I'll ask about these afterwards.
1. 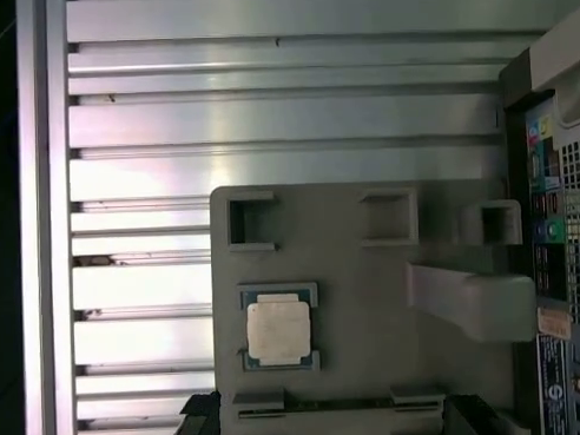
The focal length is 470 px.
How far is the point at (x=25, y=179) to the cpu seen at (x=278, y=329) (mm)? Approximately 214 millimeters
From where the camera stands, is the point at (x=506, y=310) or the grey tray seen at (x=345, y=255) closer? The point at (x=506, y=310)
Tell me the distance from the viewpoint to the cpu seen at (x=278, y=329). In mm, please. Approximately 319 millimeters
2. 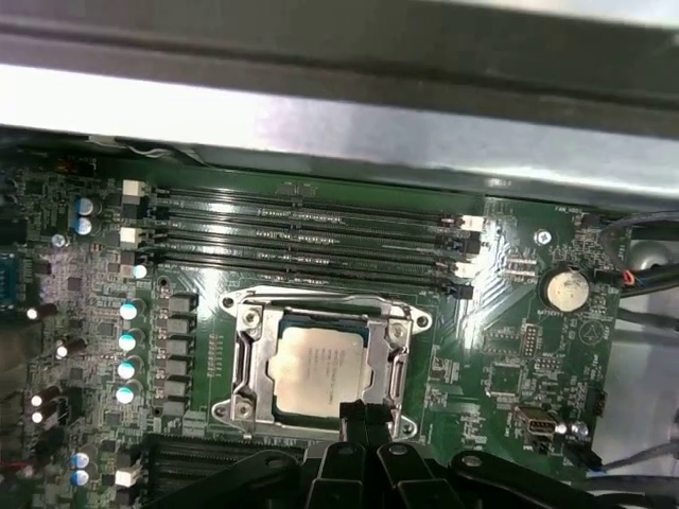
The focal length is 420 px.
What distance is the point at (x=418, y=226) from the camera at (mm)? Approximately 200 millimeters
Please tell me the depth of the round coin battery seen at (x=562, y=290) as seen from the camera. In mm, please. Approximately 200 millimeters
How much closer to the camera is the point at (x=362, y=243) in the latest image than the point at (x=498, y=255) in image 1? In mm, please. 134 millimeters
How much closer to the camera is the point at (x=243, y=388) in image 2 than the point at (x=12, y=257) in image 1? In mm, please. 941 millimeters
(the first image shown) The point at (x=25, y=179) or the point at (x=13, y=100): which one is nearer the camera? The point at (x=25, y=179)
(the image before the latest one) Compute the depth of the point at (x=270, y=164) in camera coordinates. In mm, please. Approximately 345 millimeters
